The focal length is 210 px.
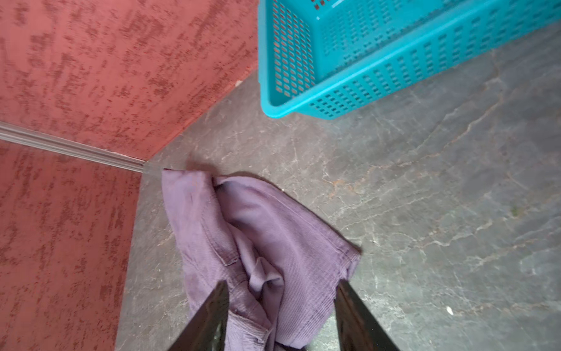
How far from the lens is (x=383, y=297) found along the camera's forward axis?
0.228m

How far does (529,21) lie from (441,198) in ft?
0.519

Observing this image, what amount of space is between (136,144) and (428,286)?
87.6cm

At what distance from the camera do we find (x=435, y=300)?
20.1cm

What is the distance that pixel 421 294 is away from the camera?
209 mm

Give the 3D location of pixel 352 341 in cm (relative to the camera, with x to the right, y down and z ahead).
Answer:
(2.6, 5.6, 7.7)

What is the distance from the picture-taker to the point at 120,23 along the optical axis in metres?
0.391

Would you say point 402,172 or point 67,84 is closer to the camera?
point 402,172

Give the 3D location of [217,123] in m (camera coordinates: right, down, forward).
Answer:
(-0.160, -0.122, 0.535)

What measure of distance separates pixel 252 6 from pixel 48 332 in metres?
0.913

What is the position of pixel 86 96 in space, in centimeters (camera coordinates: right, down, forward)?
(-49.3, -18.6, 53.3)

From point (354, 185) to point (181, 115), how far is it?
0.562 m

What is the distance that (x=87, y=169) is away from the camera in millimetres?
736

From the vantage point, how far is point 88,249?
2.231ft

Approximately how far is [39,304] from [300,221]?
2.540 ft

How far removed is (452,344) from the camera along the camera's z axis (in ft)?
0.616

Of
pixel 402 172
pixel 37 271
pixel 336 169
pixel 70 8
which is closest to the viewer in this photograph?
pixel 402 172

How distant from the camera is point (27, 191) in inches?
24.01

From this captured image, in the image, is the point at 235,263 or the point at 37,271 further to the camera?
the point at 37,271

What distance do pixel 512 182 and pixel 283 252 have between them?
262mm

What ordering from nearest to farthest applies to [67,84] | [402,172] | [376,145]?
[402,172] < [376,145] < [67,84]

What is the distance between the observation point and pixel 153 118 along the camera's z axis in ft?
2.087

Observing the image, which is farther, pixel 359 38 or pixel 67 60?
pixel 67 60
